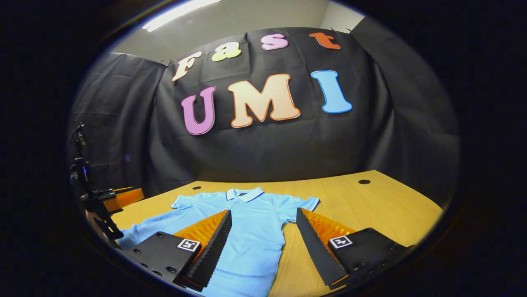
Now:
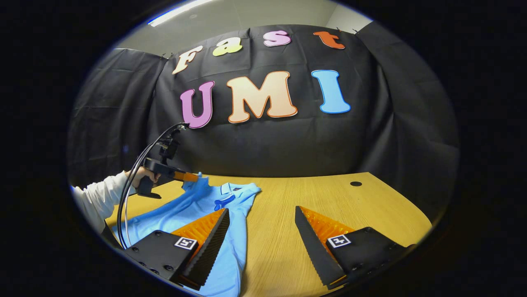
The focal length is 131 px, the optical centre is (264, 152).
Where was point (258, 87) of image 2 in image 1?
[260, 91]
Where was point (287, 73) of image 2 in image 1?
[287, 76]
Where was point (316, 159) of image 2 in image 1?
[322, 161]
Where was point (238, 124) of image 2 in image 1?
[241, 129]
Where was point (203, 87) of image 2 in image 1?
[204, 93]
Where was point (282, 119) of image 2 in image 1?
[286, 122]
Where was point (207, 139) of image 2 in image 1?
[210, 145]
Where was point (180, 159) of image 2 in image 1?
[183, 166]
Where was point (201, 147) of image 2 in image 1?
[205, 153]
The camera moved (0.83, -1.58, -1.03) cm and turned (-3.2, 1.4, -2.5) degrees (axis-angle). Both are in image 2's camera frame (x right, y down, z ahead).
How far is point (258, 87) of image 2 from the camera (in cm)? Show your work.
In image 1: (260, 91)
Lens distortion: too large to triangulate
Depth ≈ 63.4 cm
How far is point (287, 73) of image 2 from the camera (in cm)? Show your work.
In image 1: (287, 76)
Lens distortion: too large to triangulate
Depth ≈ 59.3 cm
